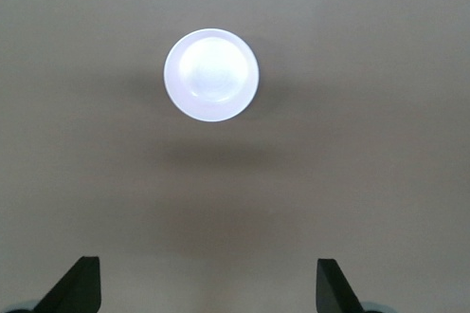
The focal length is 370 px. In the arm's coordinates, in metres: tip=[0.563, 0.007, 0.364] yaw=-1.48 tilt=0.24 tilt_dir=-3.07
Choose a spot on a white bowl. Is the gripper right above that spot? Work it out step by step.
White bowl: pixel (209, 74)
Spot straight below the gripper: (226, 86)
Offset right in the picture ≈ -0.022 m
Offset up in the picture ≈ 0.017 m
Picture right, in the arm's axes = (cos(yaw), sin(yaw)) = (cos(-1.48), sin(-1.48)) = (0.091, -0.996)
Picture up, in the arm's axes = (-sin(yaw), cos(yaw)) = (0.996, 0.091)
Move = offset right · picture right + offset up · picture up = -0.022 · (0.091, -0.996) + 0.017 · (0.996, 0.091) = (0.015, 0.023) m
New position = tip + move = (0.563, 0.007) + (0.015, 0.023) = (0.578, 0.030) m
Distance to move = √(0.015² + 0.023²) = 0.027 m
Lined up (within 0.02 m)? 0.027 ≥ 0.02, so no
